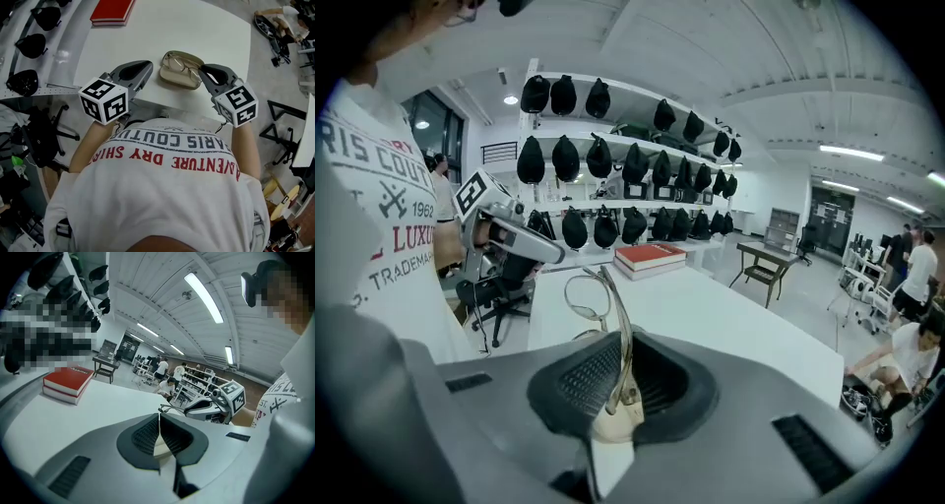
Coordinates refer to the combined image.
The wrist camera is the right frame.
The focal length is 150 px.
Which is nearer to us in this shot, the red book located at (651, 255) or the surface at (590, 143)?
The red book located at (651, 255).
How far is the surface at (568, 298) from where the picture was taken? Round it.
0.4 m.
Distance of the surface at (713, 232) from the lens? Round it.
1.4 m.
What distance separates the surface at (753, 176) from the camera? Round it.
3.4 m.
